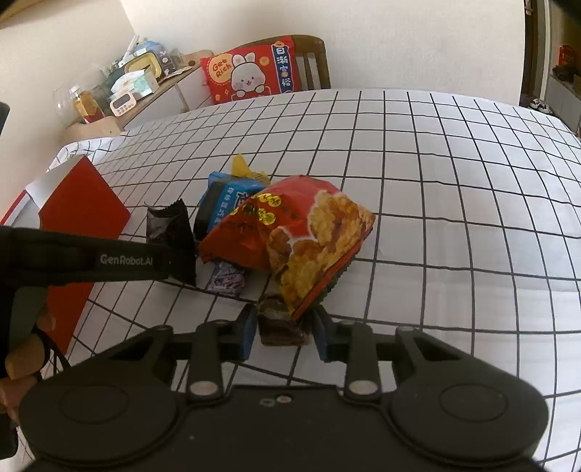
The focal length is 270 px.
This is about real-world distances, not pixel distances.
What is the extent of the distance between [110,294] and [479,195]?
1.245 ft

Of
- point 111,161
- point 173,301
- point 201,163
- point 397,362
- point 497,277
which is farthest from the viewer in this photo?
point 111,161

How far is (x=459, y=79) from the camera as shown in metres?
0.724

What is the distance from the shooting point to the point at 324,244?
15.1cm

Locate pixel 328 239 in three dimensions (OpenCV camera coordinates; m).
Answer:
(0.024, -0.004, 0.154)

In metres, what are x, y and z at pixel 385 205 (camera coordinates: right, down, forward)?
(0.087, -0.036, 0.222)

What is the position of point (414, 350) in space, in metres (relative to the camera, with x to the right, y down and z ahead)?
(0.039, 0.031, 0.071)

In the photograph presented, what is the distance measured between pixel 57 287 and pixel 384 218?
0.330 m

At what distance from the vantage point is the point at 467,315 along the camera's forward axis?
148 millimetres

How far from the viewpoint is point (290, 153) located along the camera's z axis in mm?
302

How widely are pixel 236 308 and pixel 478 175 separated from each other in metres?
0.259

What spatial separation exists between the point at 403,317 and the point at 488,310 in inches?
2.55

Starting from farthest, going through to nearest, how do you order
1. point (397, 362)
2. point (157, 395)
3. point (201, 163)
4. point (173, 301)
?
point (201, 163) > point (173, 301) > point (397, 362) > point (157, 395)

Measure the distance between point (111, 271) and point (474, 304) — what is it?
0.717ft

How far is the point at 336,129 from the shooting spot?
312mm

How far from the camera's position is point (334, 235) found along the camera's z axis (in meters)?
0.158

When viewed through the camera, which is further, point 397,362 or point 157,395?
point 397,362

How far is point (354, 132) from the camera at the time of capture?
0.301 metres

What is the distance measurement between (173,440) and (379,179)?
9.98 inches

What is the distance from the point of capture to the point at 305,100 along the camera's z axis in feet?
1.274

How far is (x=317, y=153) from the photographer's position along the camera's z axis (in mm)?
289

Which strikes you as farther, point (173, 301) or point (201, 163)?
point (201, 163)
